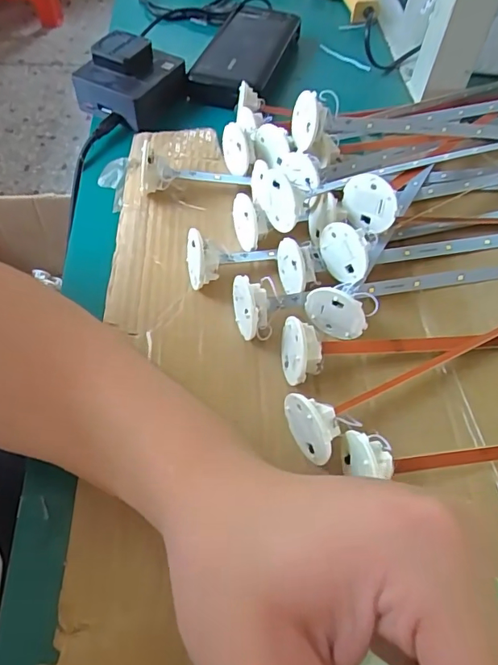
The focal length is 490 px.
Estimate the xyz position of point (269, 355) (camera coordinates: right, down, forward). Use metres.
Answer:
(0.013, 0.014, 0.305)

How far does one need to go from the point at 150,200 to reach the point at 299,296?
149mm

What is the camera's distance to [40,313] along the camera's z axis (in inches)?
9.52

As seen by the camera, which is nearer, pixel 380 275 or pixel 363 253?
pixel 363 253

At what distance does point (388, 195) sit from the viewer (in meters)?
0.31

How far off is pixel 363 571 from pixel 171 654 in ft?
0.49

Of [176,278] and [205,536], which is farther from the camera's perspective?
[176,278]

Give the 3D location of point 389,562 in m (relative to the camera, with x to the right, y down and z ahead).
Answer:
(0.031, 0.051, 0.108)

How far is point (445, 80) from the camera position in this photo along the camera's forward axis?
0.45m

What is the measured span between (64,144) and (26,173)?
22.4cm

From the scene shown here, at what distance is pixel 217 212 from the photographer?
0.37 metres

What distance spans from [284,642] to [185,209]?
313mm

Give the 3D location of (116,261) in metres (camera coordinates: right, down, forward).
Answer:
(-0.093, -0.050, 0.347)

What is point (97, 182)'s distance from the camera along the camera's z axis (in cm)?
40.0

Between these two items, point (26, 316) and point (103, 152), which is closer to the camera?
point (26, 316)

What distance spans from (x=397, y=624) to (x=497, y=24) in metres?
0.56

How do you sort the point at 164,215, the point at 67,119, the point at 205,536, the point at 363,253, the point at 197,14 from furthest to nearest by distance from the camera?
the point at 67,119 > the point at 197,14 > the point at 164,215 > the point at 363,253 > the point at 205,536

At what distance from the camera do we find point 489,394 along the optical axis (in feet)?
0.97

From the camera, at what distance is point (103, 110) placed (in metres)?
0.43

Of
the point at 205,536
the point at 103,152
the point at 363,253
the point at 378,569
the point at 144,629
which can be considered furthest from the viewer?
the point at 103,152

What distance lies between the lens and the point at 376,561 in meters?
0.11

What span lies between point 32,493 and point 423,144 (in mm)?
373

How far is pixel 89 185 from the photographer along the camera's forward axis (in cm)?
40.4
